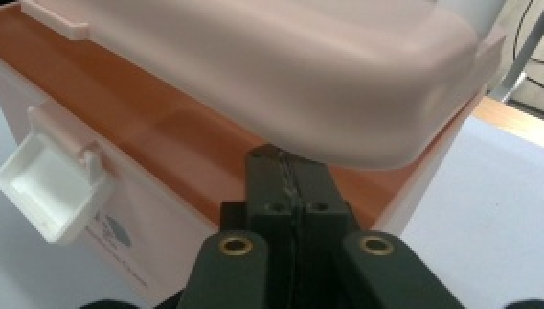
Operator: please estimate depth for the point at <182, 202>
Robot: I'd say 4.2 inches.
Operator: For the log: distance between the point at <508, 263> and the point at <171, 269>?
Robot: They're about 8.8 inches apart.
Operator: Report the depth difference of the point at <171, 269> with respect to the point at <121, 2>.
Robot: Around 2.8 inches deeper.
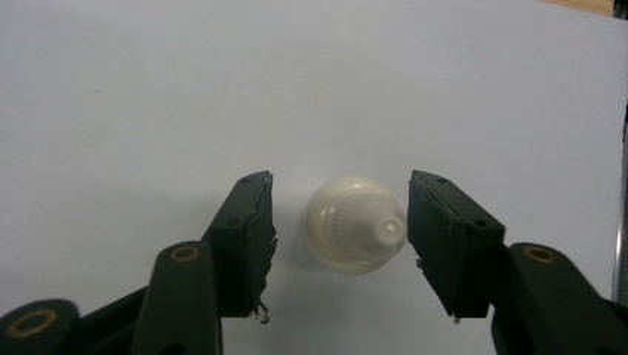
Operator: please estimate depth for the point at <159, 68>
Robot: I'd say 5.8 inches.
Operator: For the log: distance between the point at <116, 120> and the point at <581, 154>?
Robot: They're about 8.8 inches apart.
